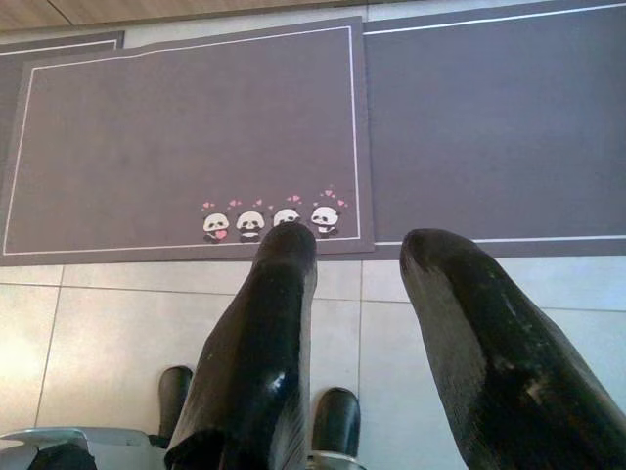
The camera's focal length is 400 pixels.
> The spot at pixel (x=372, y=36) is further than the spot at pixel (x=603, y=323) by how much?
approx. 163 mm
> how far away is the spot at pixel (x=490, y=170) from the camera in this shot
approx. 641 mm
> Say how much deeper the spot at pixel (x=374, y=153) sits than the spot at pixel (x=353, y=448).
approx. 116 mm
> What's the depth to the spot at pixel (x=489, y=280)?
approx. 68 mm
> Please tell me the depth of the spot at pixel (x=60, y=441) as seen from the camera.
approx. 360 mm
> What distance separates the spot at pixel (x=374, y=153) from the spot at pixel (x=372, y=36)?
approx. 233 mm
> What distance separates the spot at pixel (x=603, y=323) from the spot at pixel (x=489, y=280)?
approx. 649 mm
